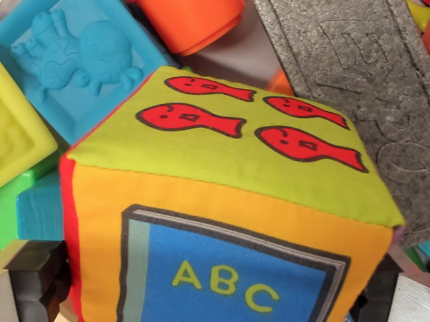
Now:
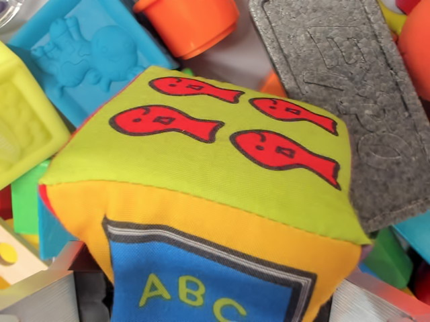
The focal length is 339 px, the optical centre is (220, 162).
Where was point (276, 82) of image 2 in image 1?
[284, 85]
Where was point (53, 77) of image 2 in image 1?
[35, 78]
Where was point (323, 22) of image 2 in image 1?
[338, 15]
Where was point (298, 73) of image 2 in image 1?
[309, 74]
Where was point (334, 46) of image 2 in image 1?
[350, 43]
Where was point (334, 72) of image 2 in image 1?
[351, 72]
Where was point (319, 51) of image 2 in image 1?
[333, 48]
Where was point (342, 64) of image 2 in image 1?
[360, 63]
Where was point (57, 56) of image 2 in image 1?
[40, 54]
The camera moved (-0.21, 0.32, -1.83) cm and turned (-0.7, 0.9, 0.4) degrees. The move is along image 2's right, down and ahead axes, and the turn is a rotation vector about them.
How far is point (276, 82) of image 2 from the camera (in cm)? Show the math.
In image 1: (284, 85)
Lens distortion: small
Without the rotation = (284, 85) rotated by (0.7, -0.9, -0.4) degrees = (278, 80)
Shift in x = 278 - 276 = 2 px, too small to triangulate
Depth by eye ≈ 18.6 cm
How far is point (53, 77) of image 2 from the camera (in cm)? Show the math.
In image 1: (35, 78)
Lens distortion: small
Without the rotation = (35, 78) rotated by (0.7, -0.9, -0.4) degrees = (27, 74)
Shift in x = 27 - 53 = -26 px
Pixels from centre = 27 - 220 = -193 px
Depth = (focal length × move right - pixels from centre × move ahead) / shift = (339 × (-0.21) - (-193) × (-1.83)) / (-26) = (-71.19 - 353.19) / (-26) = -424.38 / (-26) = 16.3 cm
